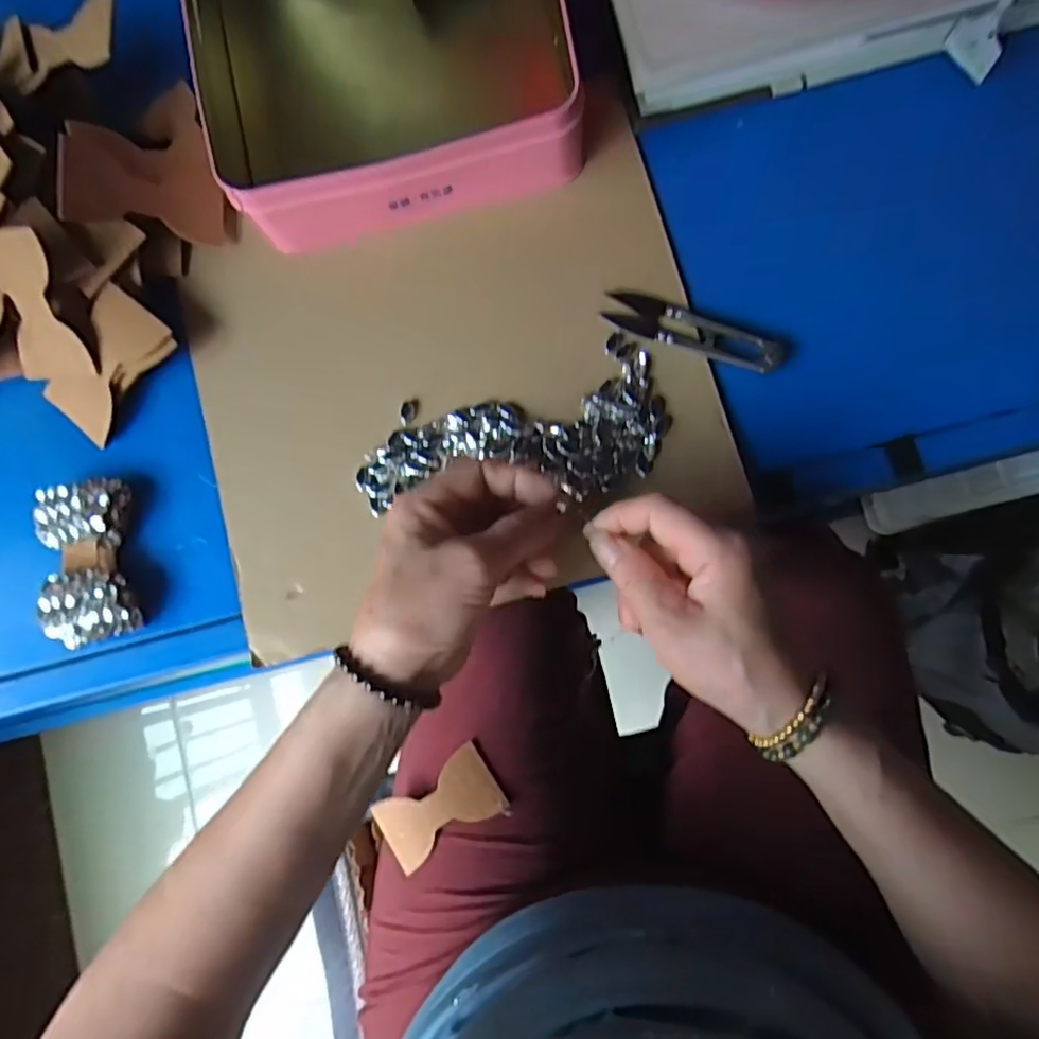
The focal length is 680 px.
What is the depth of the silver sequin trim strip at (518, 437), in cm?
37.9
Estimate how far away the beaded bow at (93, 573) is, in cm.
38.0
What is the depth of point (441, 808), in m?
0.42
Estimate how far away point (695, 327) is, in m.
0.38
